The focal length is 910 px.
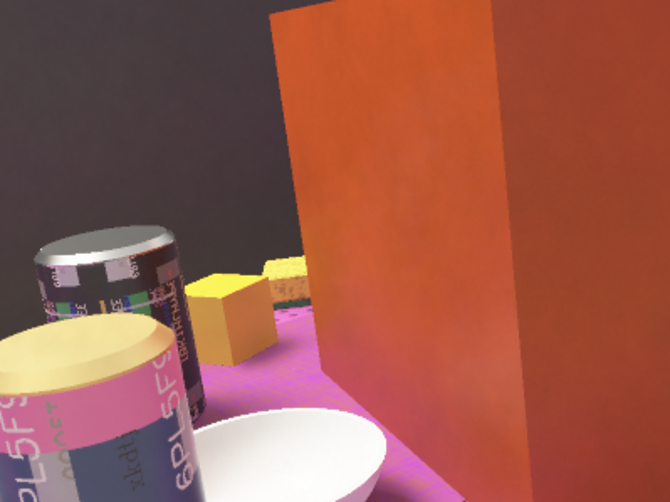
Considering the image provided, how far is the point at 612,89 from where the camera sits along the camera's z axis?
0.314 m

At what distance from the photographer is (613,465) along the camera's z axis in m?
0.344

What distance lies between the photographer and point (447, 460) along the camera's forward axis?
40.8cm

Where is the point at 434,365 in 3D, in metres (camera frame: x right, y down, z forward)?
(0.044, 0.051, 0.400)

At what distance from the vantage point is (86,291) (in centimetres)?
48.3

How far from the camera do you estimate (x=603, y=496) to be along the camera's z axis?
345 millimetres

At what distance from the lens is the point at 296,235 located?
1.020 meters

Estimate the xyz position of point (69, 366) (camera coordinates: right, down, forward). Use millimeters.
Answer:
(-64, 29, 231)

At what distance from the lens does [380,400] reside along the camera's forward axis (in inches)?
18.95

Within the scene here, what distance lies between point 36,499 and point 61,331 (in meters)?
0.048

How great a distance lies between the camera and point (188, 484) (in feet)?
0.831
